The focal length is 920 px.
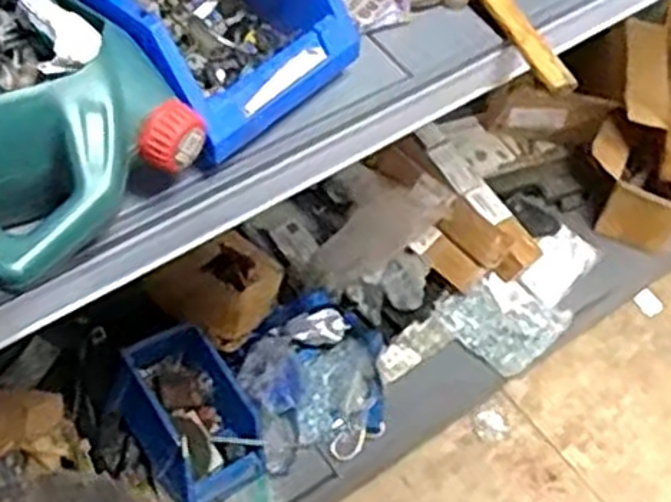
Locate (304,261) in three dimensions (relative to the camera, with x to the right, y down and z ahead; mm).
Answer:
(-55, 18, 1635)

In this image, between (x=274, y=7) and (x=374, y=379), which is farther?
(x=374, y=379)

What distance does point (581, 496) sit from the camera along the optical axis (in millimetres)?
1578

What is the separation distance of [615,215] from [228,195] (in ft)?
3.783

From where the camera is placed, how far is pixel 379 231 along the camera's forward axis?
1551mm

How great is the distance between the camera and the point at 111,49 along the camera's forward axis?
0.574 meters

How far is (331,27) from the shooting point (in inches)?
26.95

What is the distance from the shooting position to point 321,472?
1.453m

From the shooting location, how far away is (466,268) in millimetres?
1573

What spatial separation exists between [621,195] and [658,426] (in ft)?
1.318

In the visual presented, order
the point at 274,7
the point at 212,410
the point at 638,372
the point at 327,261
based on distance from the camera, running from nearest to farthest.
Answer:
the point at 274,7 → the point at 212,410 → the point at 327,261 → the point at 638,372

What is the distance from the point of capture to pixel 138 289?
146.6cm

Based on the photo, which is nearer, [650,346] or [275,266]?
[275,266]

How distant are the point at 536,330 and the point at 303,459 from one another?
0.459 m

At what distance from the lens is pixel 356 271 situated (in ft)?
4.993

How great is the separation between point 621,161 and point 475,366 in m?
0.454

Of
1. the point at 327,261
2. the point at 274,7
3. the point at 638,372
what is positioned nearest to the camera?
the point at 274,7

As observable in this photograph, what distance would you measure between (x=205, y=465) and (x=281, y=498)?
0.133 m

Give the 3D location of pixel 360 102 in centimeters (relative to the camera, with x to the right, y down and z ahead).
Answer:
(2.0, -11.7, 72.6)

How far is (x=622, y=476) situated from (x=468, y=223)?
498mm

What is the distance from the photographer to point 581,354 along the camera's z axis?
1.701 metres

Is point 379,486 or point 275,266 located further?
point 379,486

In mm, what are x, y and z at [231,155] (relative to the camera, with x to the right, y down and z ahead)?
(-75, -69, 664)
